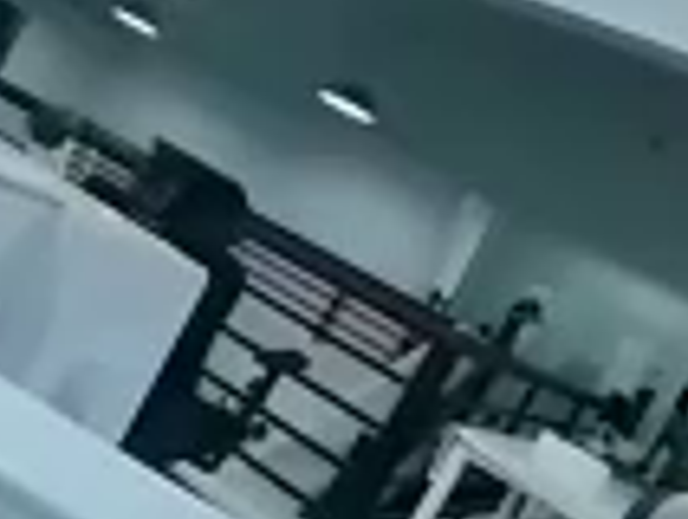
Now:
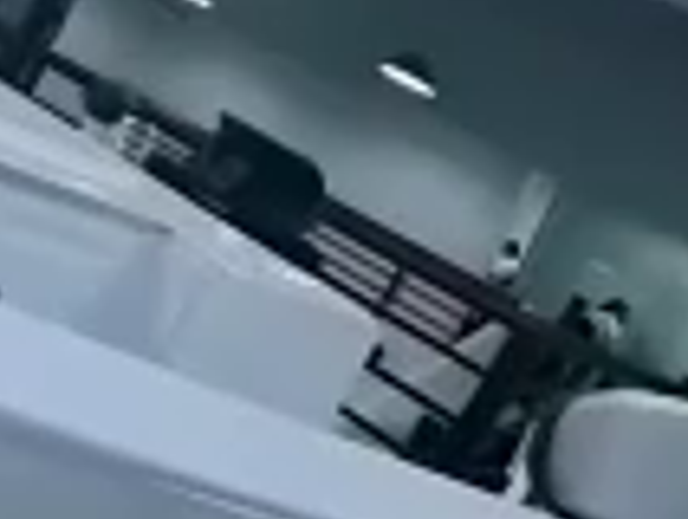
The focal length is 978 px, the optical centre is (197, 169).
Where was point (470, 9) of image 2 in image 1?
[405, 41]
